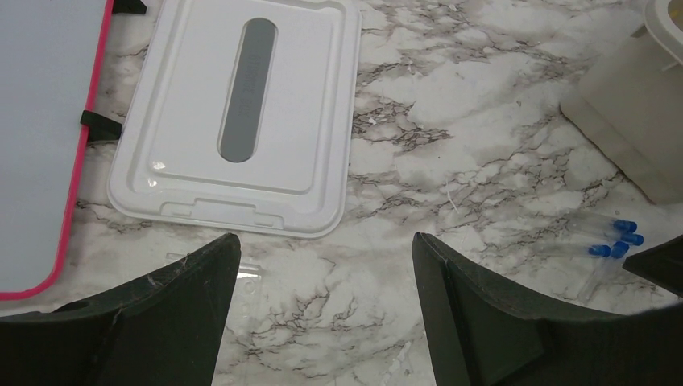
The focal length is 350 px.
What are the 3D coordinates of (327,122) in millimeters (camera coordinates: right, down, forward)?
(-18, -76, 354)

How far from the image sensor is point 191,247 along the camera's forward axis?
1.033 feet

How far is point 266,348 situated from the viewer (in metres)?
0.300

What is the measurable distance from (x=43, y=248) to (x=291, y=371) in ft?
0.729

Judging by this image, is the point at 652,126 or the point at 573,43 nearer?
the point at 652,126

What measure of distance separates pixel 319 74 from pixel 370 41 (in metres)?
0.088

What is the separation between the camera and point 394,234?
13.62 inches

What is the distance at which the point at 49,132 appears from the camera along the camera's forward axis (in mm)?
285

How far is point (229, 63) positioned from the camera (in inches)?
14.02

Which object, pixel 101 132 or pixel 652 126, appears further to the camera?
pixel 652 126

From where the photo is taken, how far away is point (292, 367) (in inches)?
11.77

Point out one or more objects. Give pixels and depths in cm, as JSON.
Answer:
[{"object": "white lid", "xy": [242, 121], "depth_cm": 33.9}]

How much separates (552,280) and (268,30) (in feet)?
1.308

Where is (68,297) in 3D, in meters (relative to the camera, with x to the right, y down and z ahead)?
(-0.233, 0.085, 0.290)

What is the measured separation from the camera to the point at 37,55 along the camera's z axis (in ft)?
0.937

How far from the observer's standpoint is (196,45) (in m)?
0.357

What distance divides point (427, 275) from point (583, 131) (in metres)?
0.393

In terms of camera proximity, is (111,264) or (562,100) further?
(562,100)
